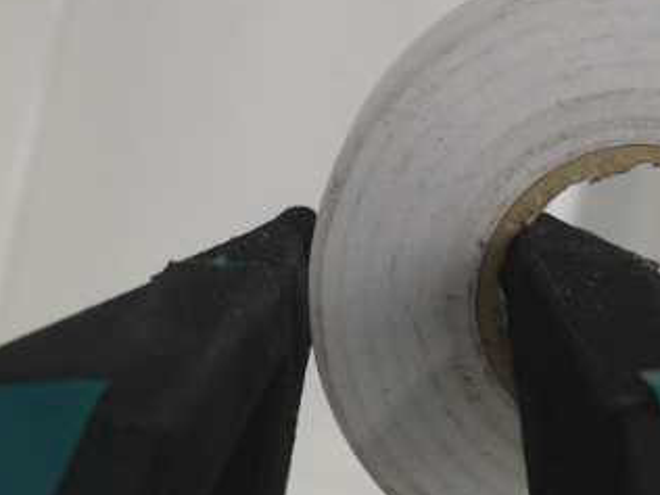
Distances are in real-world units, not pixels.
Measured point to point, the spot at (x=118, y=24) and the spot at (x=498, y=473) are 10.7 inches apart.
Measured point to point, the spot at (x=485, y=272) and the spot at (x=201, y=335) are 1.5 inches apart.
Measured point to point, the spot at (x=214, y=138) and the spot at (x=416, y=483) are 9.9 inches apart.
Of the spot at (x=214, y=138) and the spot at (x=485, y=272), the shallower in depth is the spot at (x=485, y=272).
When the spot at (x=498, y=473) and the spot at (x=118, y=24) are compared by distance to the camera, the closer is the spot at (x=498, y=473).
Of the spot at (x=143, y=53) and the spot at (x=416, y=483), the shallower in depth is the spot at (x=416, y=483).
